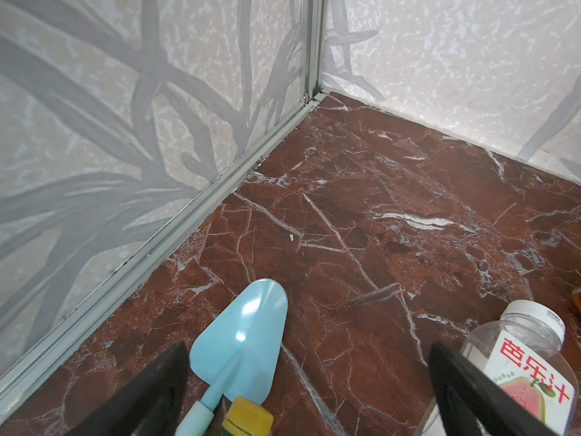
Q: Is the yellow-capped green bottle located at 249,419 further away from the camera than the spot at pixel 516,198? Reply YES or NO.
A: NO
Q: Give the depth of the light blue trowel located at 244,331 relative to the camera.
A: It's roughly 21.5 centimeters from the lens.
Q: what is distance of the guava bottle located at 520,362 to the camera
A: Roughly 16.5 centimeters from the viewpoint.
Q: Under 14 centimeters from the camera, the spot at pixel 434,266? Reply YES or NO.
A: NO
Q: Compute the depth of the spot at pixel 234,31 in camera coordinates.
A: Depth: 31.5 centimeters.
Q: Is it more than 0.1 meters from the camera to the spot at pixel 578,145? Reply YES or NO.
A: YES
